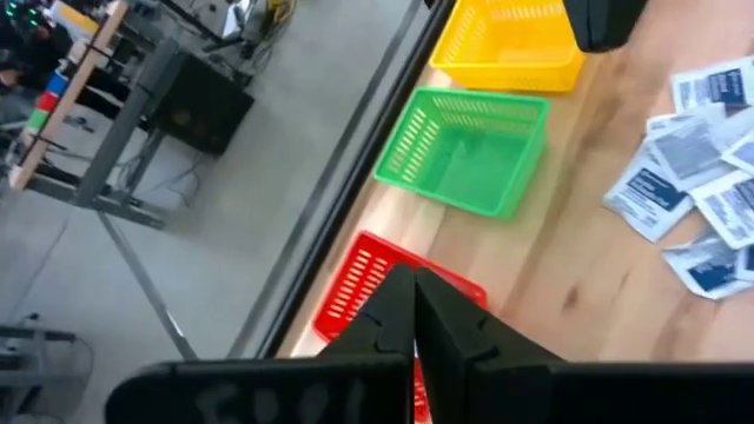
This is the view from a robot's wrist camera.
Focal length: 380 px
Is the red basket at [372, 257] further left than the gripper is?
Yes

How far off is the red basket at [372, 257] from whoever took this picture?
40.4cm

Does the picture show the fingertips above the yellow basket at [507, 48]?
No

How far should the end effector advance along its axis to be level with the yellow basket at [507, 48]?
39.9cm

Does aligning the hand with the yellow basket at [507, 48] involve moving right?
Yes

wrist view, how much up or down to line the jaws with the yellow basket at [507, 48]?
Up: 8.8cm

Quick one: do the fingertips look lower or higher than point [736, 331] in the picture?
Higher

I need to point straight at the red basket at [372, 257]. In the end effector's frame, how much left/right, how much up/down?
Left: 1.9cm and down: 12.4cm

